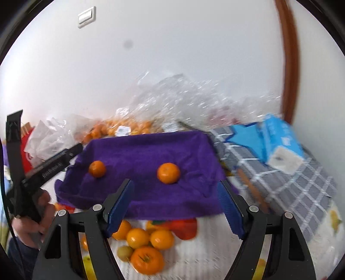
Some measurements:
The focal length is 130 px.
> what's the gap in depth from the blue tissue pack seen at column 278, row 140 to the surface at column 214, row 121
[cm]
17.3
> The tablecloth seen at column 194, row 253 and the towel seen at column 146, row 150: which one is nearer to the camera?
tablecloth
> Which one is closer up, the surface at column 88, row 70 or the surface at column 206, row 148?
surface at column 206, row 148
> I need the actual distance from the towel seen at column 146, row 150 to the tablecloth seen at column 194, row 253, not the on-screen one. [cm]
26.7
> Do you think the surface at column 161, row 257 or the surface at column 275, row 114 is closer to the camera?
surface at column 161, row 257
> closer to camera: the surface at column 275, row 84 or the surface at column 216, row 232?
surface at column 216, row 232
